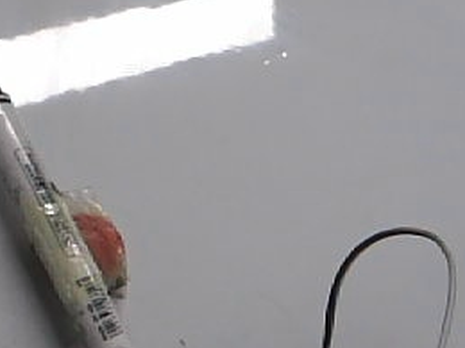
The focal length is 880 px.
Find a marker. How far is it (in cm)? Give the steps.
Position in the image: (54, 236)
Edges: (45, 268), (87, 248)
Span in the image = √((87 − 45)² + (268 − 248)²) = 47 px
Physical span ≈ 1.5 cm
Distance from the camera = focal length × physical span ÷ span in the image = 880 × 1.5 ÷ 47 = 28.1 cm
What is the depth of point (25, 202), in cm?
30.7
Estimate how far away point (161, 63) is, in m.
0.368
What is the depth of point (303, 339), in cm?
34.9
